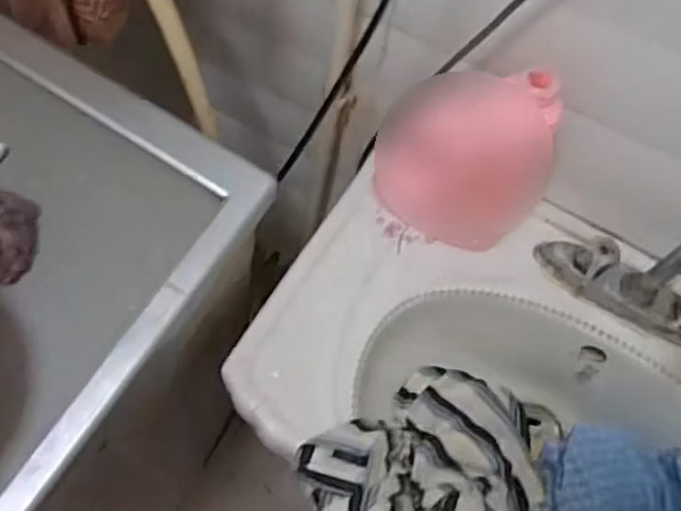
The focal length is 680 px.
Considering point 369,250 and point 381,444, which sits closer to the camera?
point 381,444

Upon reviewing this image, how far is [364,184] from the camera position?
2.381ft

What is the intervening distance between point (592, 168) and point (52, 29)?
557 mm

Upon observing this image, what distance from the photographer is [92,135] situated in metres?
0.577

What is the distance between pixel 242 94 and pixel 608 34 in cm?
46.7

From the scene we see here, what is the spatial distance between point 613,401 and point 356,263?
0.482m

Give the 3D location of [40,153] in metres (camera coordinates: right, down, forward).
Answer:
(-0.260, -0.089, 0.558)

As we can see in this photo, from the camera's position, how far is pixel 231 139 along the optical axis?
2.965 ft

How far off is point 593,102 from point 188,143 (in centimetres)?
35.4

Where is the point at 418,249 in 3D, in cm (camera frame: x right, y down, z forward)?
(7.7, -1.0, 70.8)

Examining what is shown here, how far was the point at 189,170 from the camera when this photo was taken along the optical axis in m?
0.539

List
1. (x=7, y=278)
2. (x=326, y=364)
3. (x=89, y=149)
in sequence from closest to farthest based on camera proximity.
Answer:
(x=7, y=278) → (x=89, y=149) → (x=326, y=364)

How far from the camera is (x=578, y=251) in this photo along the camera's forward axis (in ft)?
2.327

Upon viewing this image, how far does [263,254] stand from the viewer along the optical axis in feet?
3.638

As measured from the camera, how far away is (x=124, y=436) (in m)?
0.613

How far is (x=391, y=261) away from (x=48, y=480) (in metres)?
0.373

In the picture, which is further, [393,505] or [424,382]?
[424,382]

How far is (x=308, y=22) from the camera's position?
722 millimetres

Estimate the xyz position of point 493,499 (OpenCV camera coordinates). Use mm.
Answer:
(133, 213, 646)

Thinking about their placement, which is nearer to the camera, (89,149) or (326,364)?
(89,149)

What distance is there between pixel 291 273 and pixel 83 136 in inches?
9.21

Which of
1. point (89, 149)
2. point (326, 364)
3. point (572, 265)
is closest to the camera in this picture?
point (89, 149)

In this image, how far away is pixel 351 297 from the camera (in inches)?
26.22
